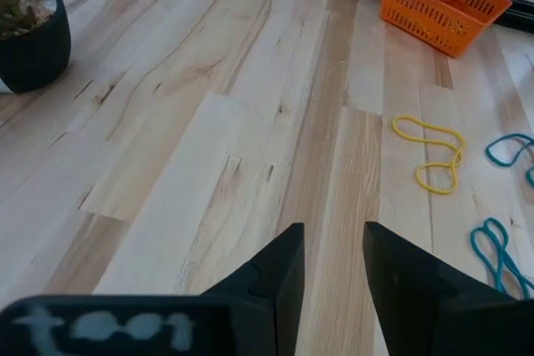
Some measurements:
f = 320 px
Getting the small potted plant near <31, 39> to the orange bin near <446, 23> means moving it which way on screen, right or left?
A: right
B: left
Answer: A: right
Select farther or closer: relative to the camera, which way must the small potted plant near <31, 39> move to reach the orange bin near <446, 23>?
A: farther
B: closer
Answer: A: farther
